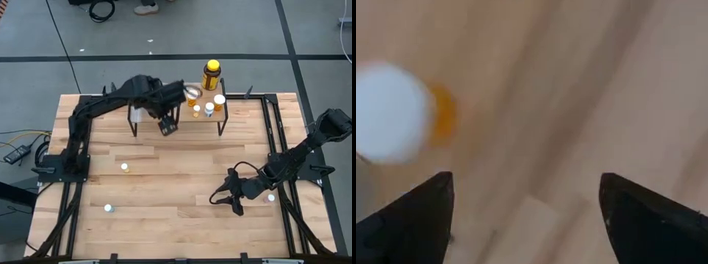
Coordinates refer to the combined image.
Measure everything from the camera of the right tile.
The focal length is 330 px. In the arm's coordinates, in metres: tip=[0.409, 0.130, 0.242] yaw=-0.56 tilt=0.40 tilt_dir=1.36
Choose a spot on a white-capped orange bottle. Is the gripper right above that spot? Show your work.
White-capped orange bottle: at (386, 126)
Going straight down, the gripper lands at: (546, 156)
Offset right in the image ≈ -0.067 m
Offset up in the image ≈ 0.024 m
Image right, in the arm's axes = (cos(yaw), sin(yaw)) = (cos(-0.56), sin(-0.56)) = (0.847, -0.531)
Image up, in the arm's axes = (-sin(yaw), cos(yaw)) = (0.531, 0.847)
Move = offset right * image right + offset up * image up = -0.067 * (0.847, -0.531) + 0.024 * (0.531, 0.847) = (-0.044, 0.056) m
New position = tip + move = (0.409, 0.130) + (-0.044, 0.056) = (0.365, 0.186) m
Length of the move = sqrt((-0.044)^2 + 0.056^2) = 0.071 m
Lined up (within 0.02 m)? 0.071 >= 0.02, so no
